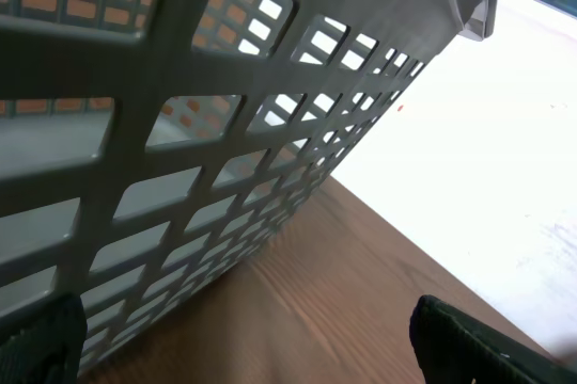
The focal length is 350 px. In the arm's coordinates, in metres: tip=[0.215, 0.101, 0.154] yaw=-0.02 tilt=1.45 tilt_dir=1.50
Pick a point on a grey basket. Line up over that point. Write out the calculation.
Grey basket: at (168, 160)
Going straight down, the gripper lands: below the image
Offset right in the image ~ -0.033 m
Offset up in the image ~ 0.019 m
Image right, in the arm's axes = (cos(yaw), sin(yaw)) = (cos(-0.02), sin(-0.02)) = (1.000, -0.020)
Image up, in the arm's axes = (-sin(yaw), cos(yaw)) = (0.020, 1.000)
Move = offset right * image right + offset up * image up = -0.033 * (1.000, -0.020) + 0.019 * (0.020, 1.000) = (-0.033, 0.020) m
Goal = tip + move = (0.215, 0.101) + (-0.033, 0.020) = (0.182, 0.121) m
Distance to move = sqrt((-0.033)**2 + 0.020**2) = 0.039 m
Lined up before the move (within 0.02 m)? 0.039 >= 0.02, so no
